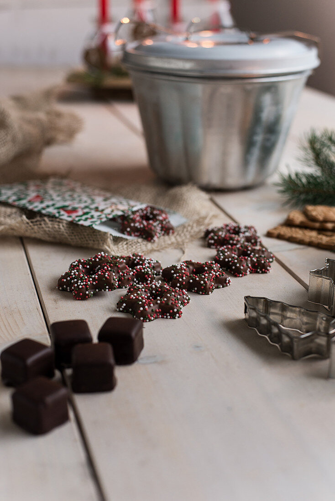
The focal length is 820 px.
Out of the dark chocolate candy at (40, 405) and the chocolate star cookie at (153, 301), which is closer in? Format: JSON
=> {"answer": "dark chocolate candy"}
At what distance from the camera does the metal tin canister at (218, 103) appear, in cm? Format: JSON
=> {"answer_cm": 67.9}
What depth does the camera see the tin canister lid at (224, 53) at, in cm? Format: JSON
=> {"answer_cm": 65.6}
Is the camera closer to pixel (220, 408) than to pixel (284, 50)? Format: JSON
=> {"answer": true}
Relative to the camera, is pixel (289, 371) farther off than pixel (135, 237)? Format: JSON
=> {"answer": false}
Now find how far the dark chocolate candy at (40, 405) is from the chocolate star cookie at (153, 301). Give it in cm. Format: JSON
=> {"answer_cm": 12.0}
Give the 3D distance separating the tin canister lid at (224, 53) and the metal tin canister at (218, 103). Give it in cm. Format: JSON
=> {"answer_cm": 4.3}
